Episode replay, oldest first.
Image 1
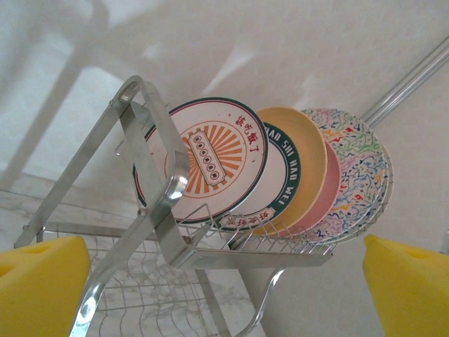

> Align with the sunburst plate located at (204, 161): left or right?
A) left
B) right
A
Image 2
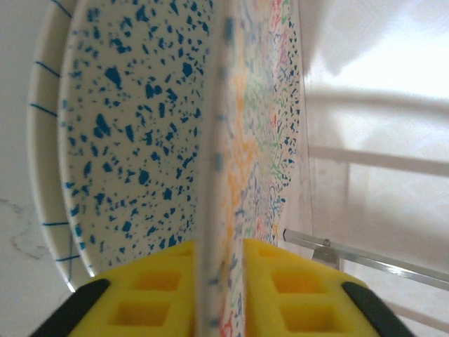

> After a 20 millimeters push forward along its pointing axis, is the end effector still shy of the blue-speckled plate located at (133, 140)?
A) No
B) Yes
B
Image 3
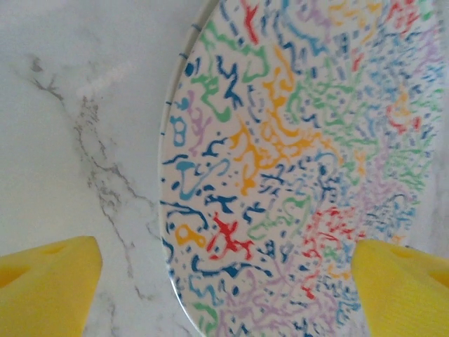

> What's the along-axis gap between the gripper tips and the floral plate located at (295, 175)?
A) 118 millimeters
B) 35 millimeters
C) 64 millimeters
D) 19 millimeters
C
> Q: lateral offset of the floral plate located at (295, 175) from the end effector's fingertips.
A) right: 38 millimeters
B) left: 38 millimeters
A
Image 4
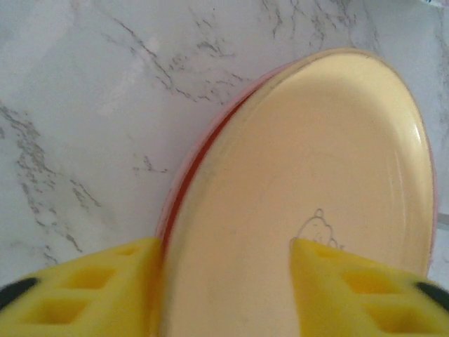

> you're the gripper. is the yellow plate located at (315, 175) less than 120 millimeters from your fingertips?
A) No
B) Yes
B
